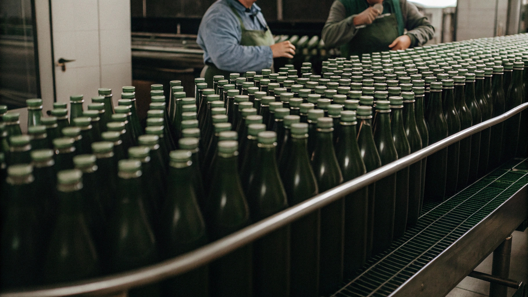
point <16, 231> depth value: 1.10 m
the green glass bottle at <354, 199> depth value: 1.31 m
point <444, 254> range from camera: 1.38 m
